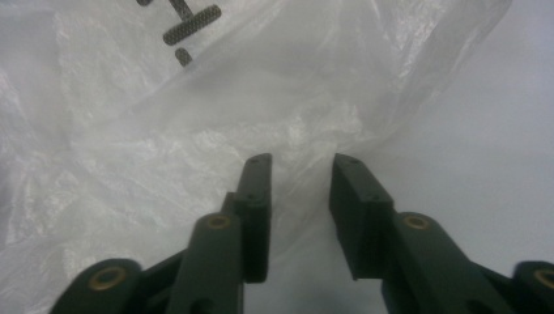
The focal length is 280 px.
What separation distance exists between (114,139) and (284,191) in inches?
3.11

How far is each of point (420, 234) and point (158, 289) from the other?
5.9 centimetres

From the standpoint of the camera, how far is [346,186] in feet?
0.27

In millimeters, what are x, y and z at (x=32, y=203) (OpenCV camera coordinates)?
(-98, 18, 112)

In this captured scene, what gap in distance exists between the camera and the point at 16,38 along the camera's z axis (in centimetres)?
14.1

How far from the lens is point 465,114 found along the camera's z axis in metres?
0.13

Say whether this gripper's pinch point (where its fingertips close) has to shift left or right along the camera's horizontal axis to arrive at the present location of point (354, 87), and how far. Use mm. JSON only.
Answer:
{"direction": "right", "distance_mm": 24}

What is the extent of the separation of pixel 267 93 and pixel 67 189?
0.301 ft

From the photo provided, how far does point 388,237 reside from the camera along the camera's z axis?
0.223 ft

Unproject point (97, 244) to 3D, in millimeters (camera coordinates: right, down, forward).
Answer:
(-66, 32, 105)

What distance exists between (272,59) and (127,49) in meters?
0.07

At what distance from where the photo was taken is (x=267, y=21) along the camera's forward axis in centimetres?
12.9

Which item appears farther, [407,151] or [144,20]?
[144,20]

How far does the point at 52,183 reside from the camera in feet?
0.38

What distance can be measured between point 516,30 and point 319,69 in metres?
0.10

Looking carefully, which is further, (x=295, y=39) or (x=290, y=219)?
(x=295, y=39)

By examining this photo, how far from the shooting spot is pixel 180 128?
0.12m

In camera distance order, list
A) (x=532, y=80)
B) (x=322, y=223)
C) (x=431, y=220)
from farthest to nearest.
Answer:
(x=532, y=80)
(x=322, y=223)
(x=431, y=220)

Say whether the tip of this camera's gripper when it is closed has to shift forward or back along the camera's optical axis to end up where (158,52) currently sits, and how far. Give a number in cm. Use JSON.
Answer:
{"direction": "forward", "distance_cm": 2.1}

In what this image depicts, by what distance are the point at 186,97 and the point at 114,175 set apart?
0.04 metres

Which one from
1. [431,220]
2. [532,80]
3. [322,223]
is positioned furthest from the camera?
[532,80]

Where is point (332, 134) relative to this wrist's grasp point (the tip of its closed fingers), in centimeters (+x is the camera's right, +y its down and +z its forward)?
(1.4, -1.8, 0.2)

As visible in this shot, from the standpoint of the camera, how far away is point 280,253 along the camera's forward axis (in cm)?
10.4

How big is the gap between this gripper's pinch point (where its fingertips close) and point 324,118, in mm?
28

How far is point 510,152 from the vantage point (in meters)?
0.12

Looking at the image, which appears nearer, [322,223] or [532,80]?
[322,223]

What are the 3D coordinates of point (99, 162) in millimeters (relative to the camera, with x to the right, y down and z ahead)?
(-74, 2, 119)
